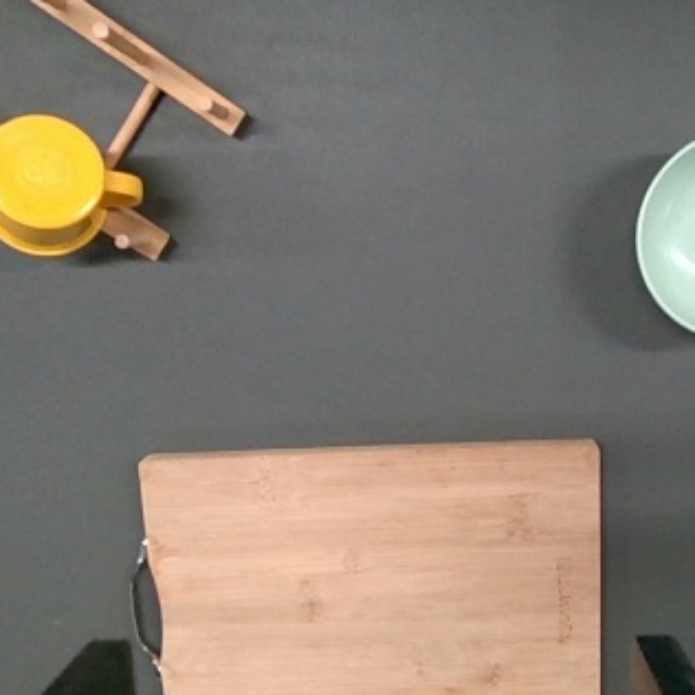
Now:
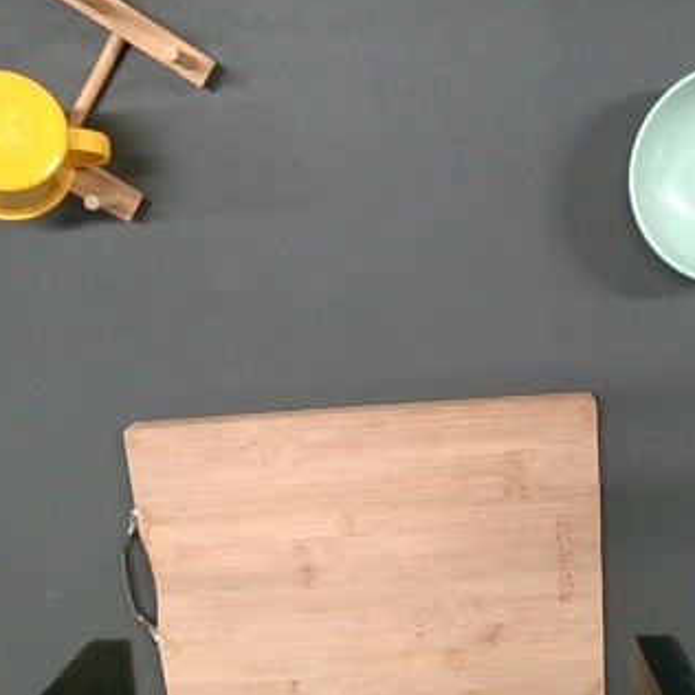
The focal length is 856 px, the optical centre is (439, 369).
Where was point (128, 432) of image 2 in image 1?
[143, 463]
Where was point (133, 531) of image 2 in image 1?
[142, 561]
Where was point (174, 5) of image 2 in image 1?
[209, 58]
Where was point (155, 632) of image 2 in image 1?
[158, 662]
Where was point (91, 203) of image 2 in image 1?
[121, 242]
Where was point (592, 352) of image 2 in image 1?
[596, 401]
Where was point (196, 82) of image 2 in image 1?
[226, 131]
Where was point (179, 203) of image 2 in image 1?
[204, 244]
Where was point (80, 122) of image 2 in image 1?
[114, 164]
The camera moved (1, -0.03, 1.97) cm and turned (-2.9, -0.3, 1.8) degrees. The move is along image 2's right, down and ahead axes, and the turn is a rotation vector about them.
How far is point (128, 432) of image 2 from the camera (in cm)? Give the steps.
Same point in image 1: (143, 463)
Lens distortion: small
Without the rotation = (143, 463) rotated by (2.9, 0.3, -1.8) degrees = (152, 428)
Disparity in x = 152 − 128 = 24 px
Pixels from centre = 152 − 439 = -287 px
Depth = (focal length × move right − pixels from centre × move ahead) ÷ disparity = (856 × 1 − (-287) × 1.97) ÷ 24 = (856 − (-565.39)) ÷ 24 = 1421.39 ÷ 24 = 59.2 cm
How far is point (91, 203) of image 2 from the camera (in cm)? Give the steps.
Same point in image 1: (121, 242)
Lens distortion: small
Without the rotation = (121, 242) rotated by (2.9, 0.3, -1.8) degrees = (119, 208)
Disparity in x = 119 − 91 = 28 px
Pixels from centre = 119 − 439 = -320 px
Depth = (focal length × move right − pixels from centre × move ahead) ÷ disparity = (856 × 1 − (-320) × 1.97) ÷ 28 = (856 − (-630.4)) ÷ 28 = 1486.4 ÷ 28 = 53.1 cm
